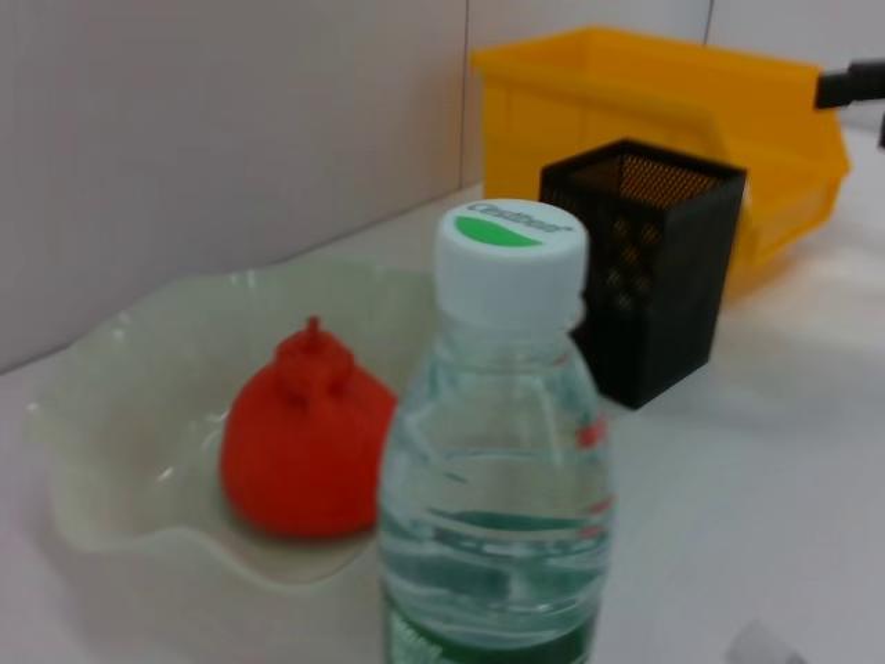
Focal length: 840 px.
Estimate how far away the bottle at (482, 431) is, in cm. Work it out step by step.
True size ≈ 5.2 cm
Opposite edges: (390, 431), (603, 431)
Apparent size = 603 - 390 = 213 px
Depth = focal length · true size / apparent size = 840 · 5.2 / 213 = 20.5 cm
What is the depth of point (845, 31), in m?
0.820
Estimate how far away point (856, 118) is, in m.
0.843
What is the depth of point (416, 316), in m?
0.431
